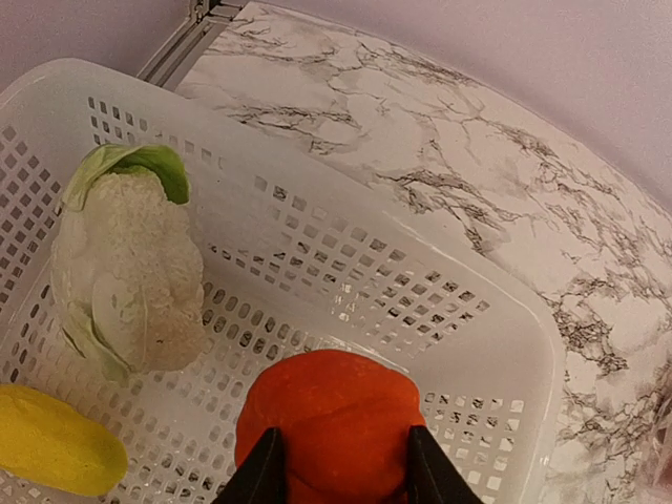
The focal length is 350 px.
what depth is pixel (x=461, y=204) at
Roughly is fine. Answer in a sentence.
I'd say 12 inches.
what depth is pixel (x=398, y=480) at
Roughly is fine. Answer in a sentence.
I'd say 3 inches.
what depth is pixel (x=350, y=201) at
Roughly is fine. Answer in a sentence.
I'd say 6 inches.
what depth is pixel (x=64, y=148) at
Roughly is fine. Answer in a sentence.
I'd say 7 inches.
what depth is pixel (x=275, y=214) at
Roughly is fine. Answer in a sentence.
I'd say 7 inches.
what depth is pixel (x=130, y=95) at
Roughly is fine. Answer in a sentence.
I'd say 6 inches.
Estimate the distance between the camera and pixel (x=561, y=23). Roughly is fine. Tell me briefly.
Somewhere near 12 inches.
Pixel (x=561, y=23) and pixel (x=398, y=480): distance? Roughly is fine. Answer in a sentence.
The distance is about 19 inches.
